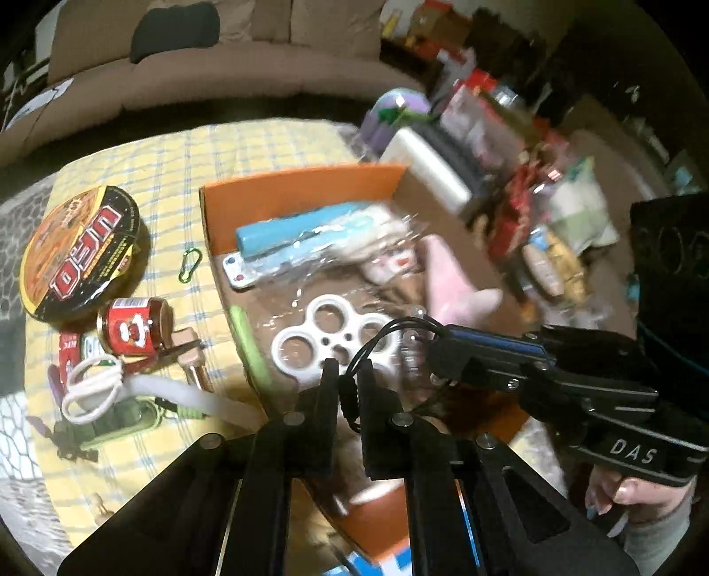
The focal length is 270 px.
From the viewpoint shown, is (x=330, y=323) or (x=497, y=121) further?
(x=497, y=121)

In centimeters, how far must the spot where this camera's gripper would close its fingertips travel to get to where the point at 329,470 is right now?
6.9

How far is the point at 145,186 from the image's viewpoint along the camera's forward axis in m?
0.268

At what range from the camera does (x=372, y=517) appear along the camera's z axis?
0.157 m

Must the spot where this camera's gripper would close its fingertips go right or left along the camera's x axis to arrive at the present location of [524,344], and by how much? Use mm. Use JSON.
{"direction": "right", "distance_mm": 75}

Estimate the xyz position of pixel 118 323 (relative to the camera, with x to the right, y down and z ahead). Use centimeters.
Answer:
(-18.0, 2.3, 15.8)

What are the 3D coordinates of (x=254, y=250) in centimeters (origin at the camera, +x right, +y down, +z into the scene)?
(-8.4, -4.0, 23.3)

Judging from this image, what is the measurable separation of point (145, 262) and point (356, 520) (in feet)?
1.017

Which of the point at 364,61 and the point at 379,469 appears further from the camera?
the point at 364,61

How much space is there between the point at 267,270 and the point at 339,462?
0.582 feet

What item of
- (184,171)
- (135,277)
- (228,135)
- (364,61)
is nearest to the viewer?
(135,277)

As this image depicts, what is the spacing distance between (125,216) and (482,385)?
0.307m

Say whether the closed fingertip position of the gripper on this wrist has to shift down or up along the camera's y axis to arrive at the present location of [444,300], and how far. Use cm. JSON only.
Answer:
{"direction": "up", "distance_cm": 2.9}

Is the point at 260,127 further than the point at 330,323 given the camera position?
Yes

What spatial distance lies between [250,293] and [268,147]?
0.858 feet

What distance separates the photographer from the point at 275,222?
0.799ft

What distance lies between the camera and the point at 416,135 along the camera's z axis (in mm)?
361

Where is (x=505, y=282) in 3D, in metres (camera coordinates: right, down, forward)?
(0.210, -0.017, 0.322)

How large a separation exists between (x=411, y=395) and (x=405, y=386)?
10 millimetres

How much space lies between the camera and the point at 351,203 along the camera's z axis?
0.286 meters

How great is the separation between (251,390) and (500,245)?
0.365 m

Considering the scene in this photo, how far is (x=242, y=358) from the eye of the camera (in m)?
0.216

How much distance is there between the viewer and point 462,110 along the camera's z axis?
36.8 cm

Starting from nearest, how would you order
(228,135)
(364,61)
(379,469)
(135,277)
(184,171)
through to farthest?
(379,469), (135,277), (184,171), (228,135), (364,61)

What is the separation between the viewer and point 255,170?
1.117 ft

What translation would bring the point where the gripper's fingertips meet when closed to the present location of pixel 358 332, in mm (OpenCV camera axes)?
(9, -1, 113)

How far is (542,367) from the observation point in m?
0.078
